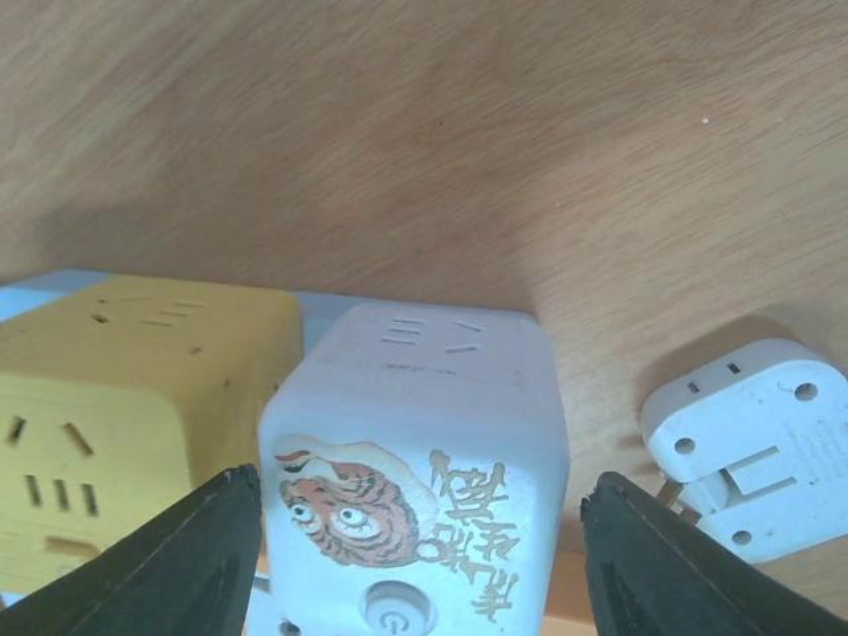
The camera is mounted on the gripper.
How far is the yellow cube socket at pixel [134, 424] displaced sideways from the gripper fingers in cm? -> 5.3 cm left
Hand frame: the yellow cube socket at pixel [134, 424]'s up/down offset from the tool axis in cm? -> 1.3 cm up
